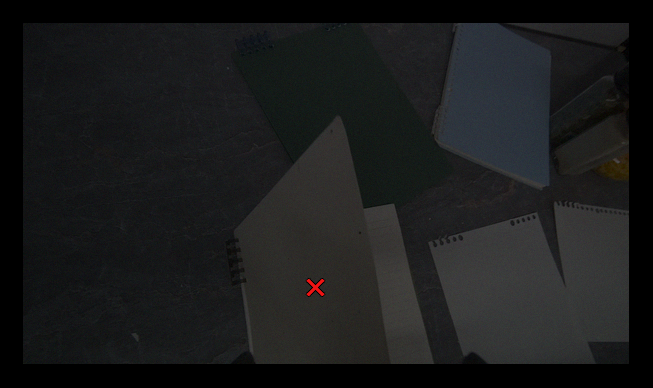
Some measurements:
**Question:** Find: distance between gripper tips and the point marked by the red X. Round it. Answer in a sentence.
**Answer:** Measured at the fingertips, my distance to the point marked by the red X is 5 cm.

